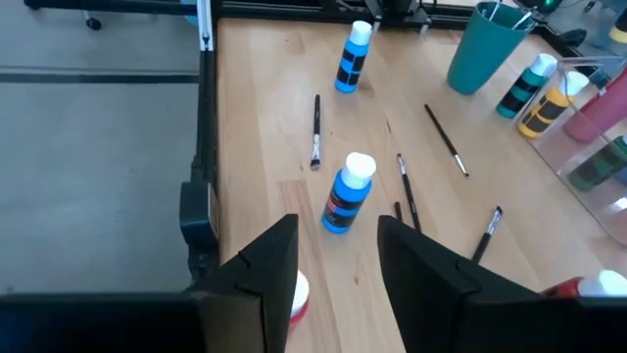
From the camera's view, compared with the blue bottle at pixel (354,176), is the small red white-capped bottle at pixel (605,284) right or left? Answer: right
In screen terms, is the blue bottle at pixel (354,176) up or down from the small red white-capped bottle at pixel (605,284)? Answer: up
